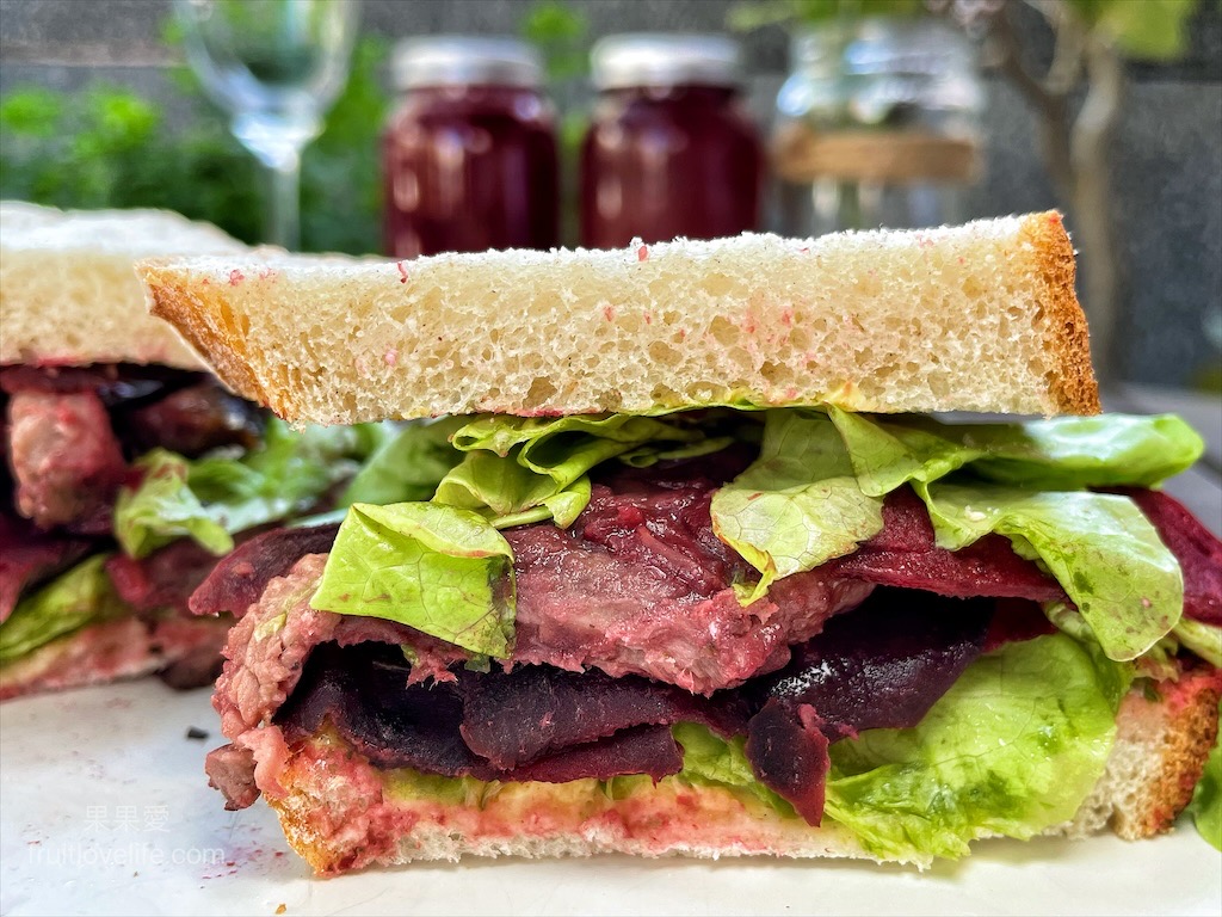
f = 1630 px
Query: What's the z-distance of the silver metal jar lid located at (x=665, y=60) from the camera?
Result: 29.3 in
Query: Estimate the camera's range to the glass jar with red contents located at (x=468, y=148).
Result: 30.2 in
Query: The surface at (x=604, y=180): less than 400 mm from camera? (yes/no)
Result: no
